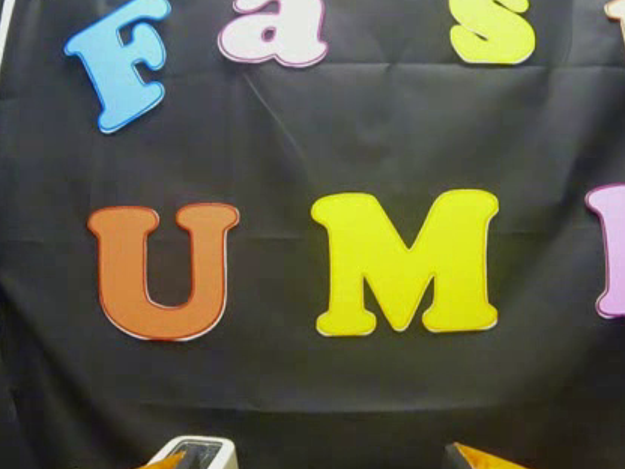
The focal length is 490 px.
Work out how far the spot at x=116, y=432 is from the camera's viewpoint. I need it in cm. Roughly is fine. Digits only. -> 85
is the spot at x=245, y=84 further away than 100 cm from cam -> no
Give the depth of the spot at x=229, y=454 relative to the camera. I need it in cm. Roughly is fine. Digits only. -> 68
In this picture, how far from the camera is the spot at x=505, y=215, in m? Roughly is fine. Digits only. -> 0.80
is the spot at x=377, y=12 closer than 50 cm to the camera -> no
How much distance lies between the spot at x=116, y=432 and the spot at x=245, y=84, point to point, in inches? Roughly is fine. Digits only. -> 32
